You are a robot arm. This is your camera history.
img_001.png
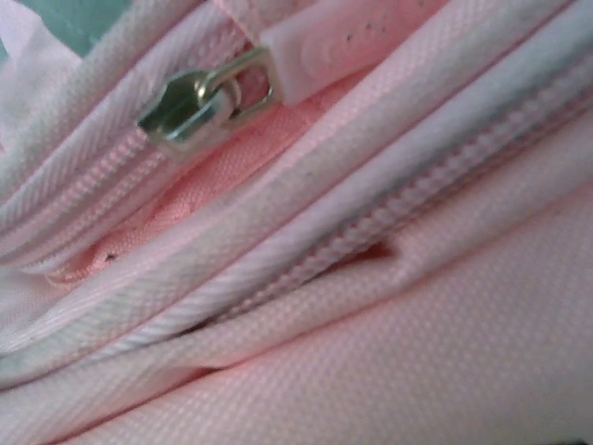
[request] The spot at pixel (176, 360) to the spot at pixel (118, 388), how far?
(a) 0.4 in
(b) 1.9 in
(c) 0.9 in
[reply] a
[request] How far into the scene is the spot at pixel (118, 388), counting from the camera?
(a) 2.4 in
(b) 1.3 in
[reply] a
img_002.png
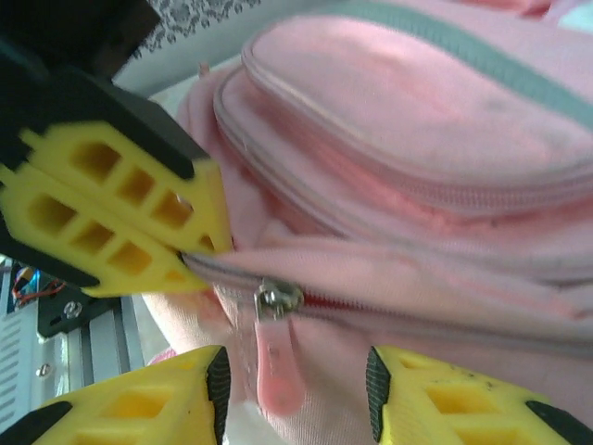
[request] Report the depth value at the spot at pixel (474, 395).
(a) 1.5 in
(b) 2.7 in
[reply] b
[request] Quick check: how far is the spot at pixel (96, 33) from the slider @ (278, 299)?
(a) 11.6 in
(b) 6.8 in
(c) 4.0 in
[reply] c
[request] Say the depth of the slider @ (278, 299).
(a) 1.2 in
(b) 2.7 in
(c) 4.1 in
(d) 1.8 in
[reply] c
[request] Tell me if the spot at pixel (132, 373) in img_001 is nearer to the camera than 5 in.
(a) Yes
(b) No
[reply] a
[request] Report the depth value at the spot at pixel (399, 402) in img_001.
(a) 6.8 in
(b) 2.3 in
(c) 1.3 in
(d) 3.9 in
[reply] b
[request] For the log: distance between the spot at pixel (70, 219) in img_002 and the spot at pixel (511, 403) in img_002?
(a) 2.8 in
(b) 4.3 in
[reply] b
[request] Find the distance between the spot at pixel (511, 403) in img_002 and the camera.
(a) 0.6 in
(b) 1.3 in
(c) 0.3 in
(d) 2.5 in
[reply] d
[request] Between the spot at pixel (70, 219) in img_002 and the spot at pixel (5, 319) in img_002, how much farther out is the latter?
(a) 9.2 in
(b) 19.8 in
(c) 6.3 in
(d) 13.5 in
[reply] a
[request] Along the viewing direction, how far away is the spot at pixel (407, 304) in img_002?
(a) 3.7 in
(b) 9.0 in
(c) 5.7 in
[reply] a
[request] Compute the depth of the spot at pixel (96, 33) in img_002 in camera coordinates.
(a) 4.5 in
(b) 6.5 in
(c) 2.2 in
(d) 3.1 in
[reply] a
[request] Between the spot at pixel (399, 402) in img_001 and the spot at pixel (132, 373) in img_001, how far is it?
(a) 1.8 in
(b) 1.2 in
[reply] a
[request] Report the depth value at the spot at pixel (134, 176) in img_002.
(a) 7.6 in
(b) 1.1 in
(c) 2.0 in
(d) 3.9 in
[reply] d
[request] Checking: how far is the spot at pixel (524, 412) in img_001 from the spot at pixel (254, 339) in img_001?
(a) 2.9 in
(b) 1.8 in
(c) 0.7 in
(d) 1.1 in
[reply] b
